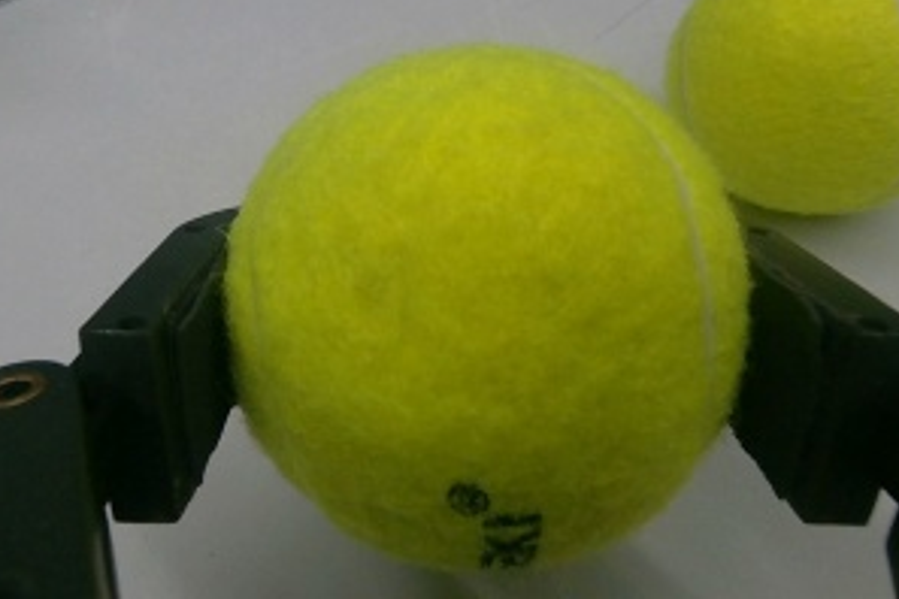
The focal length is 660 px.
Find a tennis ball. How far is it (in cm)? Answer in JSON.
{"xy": [488, 279], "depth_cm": 6.3}
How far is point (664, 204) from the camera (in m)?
0.066
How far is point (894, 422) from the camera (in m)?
0.069
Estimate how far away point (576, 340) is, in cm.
6.3
